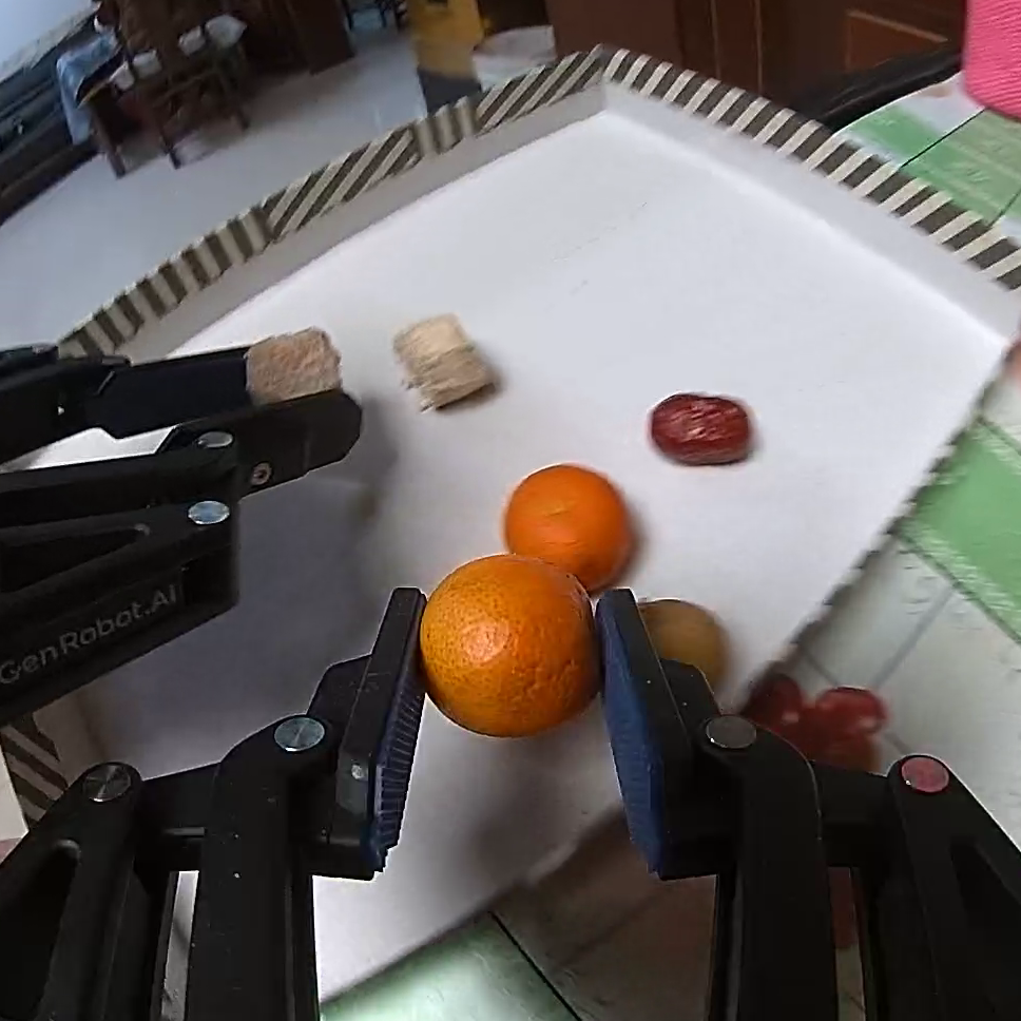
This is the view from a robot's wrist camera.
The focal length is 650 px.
The small brownish fruit and the red date differ in depth, and the closer of them is the small brownish fruit.
The span of the red date from edge to edge is 20 mm.
